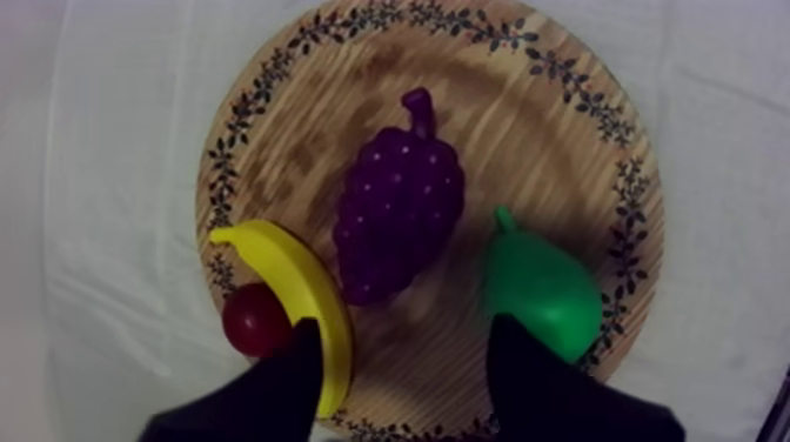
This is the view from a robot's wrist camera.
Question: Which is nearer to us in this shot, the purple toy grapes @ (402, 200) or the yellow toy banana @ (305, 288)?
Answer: The purple toy grapes.

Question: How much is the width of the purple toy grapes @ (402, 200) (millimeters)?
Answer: Approximately 68 mm.

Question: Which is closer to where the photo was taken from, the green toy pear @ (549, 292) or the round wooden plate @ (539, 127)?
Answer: The green toy pear.

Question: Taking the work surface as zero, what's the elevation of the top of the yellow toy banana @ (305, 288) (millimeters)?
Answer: Approximately 37 mm.

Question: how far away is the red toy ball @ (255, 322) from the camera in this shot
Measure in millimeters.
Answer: Approximately 285 mm.

